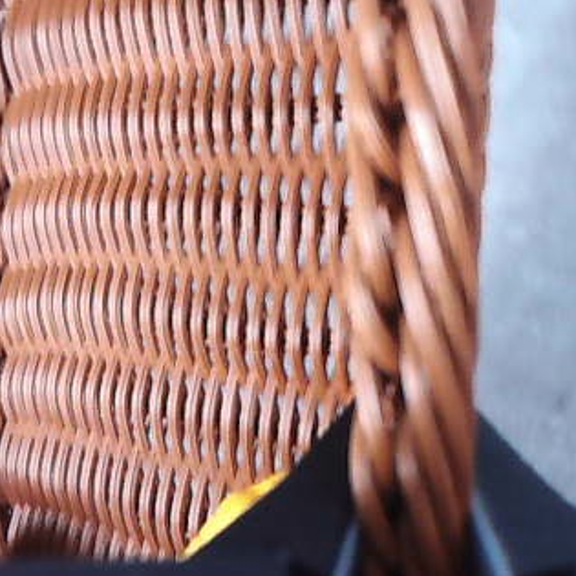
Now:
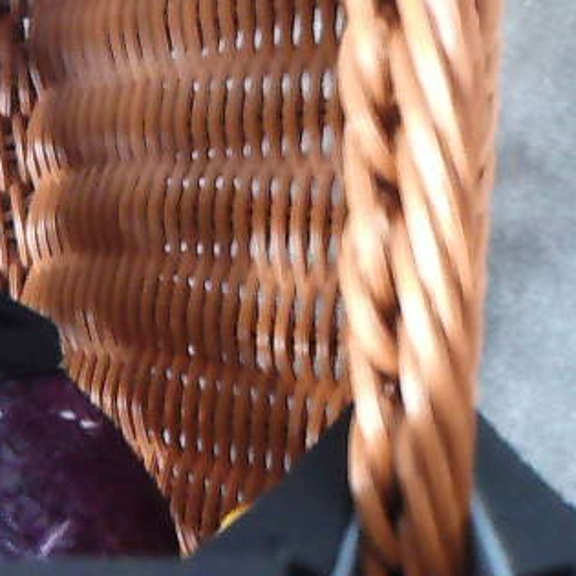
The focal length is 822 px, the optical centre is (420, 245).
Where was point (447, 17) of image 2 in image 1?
moved
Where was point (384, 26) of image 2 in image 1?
moved
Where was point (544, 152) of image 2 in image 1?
hidden
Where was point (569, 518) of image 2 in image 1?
on the gripper
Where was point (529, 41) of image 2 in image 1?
hidden
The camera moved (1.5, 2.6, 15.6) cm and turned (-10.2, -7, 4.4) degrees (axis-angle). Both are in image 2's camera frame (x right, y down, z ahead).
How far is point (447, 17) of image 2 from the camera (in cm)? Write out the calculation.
Match in image 1: it moved, so can't triangulate
Estimated depth: about 8.6 cm
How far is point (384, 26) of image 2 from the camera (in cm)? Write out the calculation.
Match in image 1: it moved, so can't triangulate
Estimated depth: about 9.1 cm
